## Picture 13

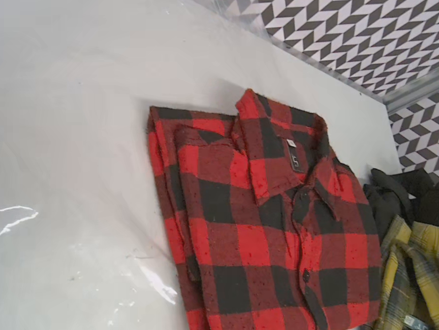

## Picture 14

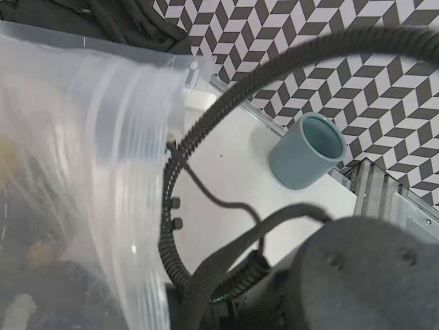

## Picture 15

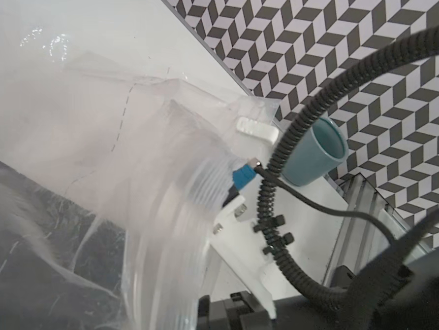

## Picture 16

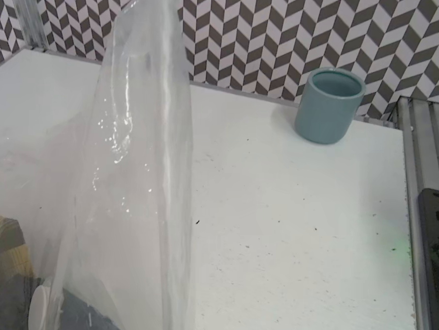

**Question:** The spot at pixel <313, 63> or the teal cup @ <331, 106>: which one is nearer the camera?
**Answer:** the teal cup @ <331, 106>

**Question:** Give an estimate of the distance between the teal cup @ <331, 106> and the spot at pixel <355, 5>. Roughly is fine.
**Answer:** 18 cm

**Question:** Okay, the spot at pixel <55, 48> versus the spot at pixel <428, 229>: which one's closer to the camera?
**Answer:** the spot at pixel <428, 229>

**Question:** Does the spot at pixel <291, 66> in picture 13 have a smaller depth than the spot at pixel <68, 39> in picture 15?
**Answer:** no

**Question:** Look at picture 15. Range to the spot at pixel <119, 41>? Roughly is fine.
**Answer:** 46 cm

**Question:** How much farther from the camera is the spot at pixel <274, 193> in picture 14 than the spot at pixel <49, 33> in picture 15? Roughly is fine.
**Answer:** 10 cm

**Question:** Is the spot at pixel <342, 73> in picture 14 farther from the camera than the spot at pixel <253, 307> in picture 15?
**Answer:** yes

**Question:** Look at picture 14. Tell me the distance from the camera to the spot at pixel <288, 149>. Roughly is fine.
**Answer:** 49 cm

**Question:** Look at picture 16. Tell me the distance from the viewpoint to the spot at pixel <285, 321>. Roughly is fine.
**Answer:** 32 cm

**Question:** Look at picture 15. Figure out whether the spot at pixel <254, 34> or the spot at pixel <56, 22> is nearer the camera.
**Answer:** the spot at pixel <56, 22>

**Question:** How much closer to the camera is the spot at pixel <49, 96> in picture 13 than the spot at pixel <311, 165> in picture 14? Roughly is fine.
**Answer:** 22 cm

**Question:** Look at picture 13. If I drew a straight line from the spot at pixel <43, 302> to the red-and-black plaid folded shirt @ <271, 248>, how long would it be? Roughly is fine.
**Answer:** 21 cm

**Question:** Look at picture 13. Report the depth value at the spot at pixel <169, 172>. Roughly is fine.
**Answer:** 29 cm

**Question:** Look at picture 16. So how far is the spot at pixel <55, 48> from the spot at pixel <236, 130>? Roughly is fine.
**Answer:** 46 cm

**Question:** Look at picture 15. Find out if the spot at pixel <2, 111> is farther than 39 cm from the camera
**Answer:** no

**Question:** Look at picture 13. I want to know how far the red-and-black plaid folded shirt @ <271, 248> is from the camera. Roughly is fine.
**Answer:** 33 cm

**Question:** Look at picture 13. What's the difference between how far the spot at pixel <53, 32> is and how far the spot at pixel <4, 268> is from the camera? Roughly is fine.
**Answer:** 9 cm

